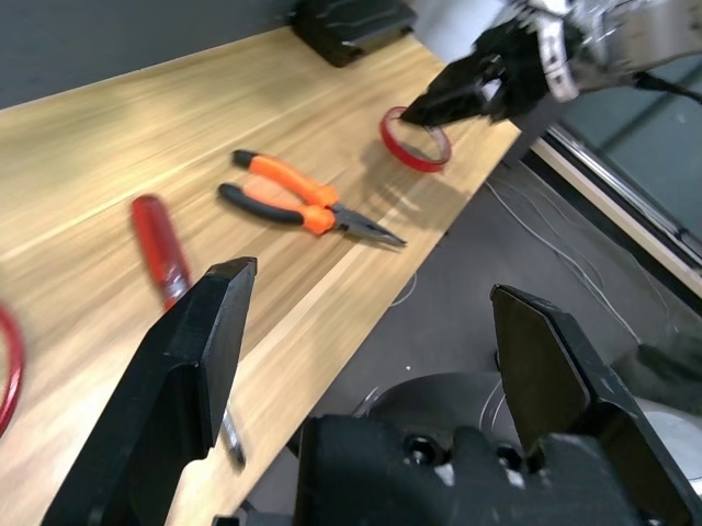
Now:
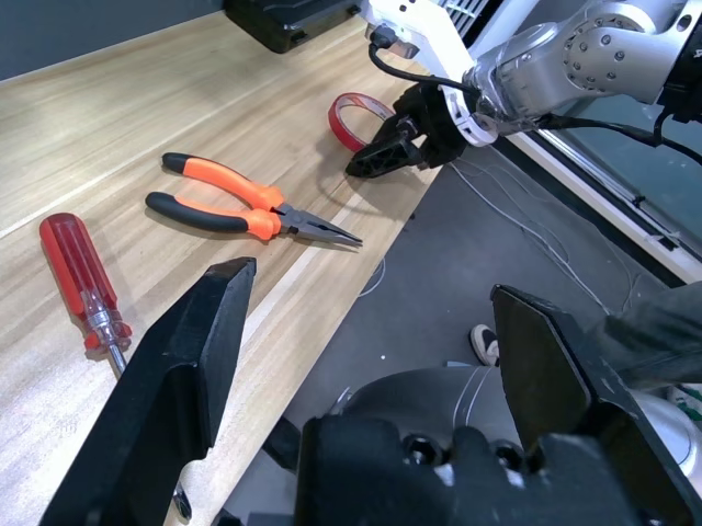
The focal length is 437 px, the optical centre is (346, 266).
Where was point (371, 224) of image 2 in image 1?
[411, 231]
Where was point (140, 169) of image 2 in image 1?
[214, 162]
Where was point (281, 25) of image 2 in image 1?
[340, 41]
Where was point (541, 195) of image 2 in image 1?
[578, 221]
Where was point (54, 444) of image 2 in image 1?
hidden
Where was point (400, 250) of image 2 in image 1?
[433, 265]
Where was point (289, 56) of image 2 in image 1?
[346, 70]
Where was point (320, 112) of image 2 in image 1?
[373, 122]
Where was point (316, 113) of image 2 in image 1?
[369, 123]
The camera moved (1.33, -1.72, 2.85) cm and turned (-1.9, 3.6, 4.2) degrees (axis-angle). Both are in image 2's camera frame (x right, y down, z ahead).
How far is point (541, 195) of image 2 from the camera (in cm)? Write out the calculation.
In image 1: (578, 221)
Lens distortion: small
With the camera's turn undone = (578, 221) rotated by (1.9, -3.6, -4.2) degrees = (541, 192)
Disparity in y = 192 - 195 = -3 px, too small to triangulate
Depth by eye ≈ 174.5 cm
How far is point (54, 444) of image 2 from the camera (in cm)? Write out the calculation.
In image 1: hidden, so can't triangulate
Depth by eye ≈ 22.4 cm
